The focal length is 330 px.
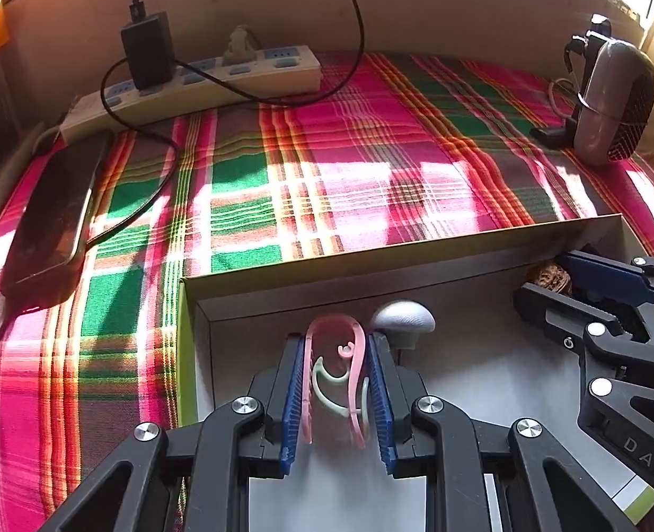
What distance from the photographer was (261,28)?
0.30 metres

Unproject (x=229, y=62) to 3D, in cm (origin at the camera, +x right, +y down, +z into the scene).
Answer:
(-9.4, -19.2, 25.7)

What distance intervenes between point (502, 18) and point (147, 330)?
530 millimetres

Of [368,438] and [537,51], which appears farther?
[537,51]

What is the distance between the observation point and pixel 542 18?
0.982 feet

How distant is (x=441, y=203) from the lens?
0.18 meters

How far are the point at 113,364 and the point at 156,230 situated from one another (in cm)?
8.0

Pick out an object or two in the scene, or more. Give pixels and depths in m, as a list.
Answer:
- pink clip (356, 378): 0.109 m

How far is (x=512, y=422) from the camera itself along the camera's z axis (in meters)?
0.11

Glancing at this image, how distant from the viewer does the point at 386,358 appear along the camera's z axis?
0.10 meters

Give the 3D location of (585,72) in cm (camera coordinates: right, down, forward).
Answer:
(23.7, -17.7, 18.8)

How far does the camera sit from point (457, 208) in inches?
7.23

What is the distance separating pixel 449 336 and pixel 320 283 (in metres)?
0.06

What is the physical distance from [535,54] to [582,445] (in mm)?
532

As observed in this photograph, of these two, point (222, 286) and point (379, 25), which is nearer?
point (222, 286)

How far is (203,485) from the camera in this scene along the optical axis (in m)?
0.05

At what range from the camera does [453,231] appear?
6.80 inches

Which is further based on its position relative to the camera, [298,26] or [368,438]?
[298,26]
